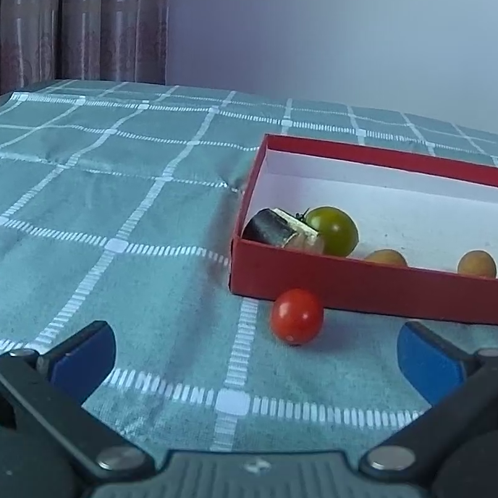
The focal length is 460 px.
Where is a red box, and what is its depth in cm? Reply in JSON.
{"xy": [432, 209], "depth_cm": 36.2}
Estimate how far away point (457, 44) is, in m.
1.054
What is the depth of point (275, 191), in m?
0.366
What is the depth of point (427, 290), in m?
0.225
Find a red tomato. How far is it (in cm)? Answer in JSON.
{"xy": [299, 315], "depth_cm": 20.8}
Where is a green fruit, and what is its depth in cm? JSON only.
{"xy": [337, 228], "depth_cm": 26.5}
